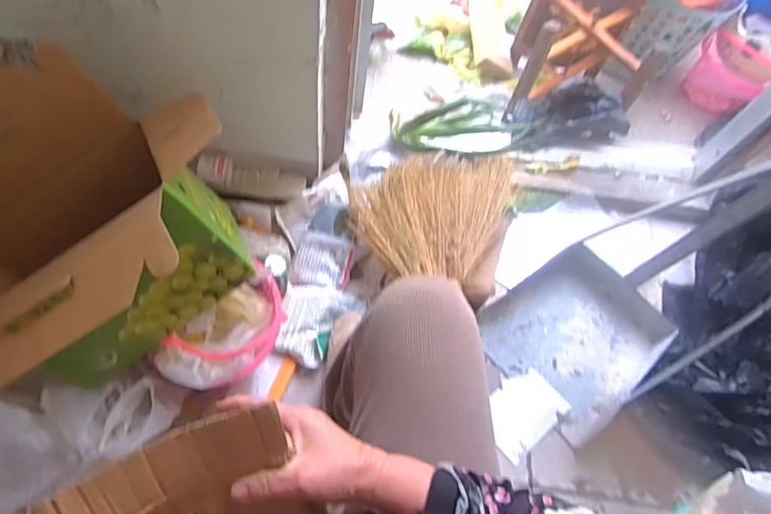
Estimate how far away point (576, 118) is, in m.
1.18
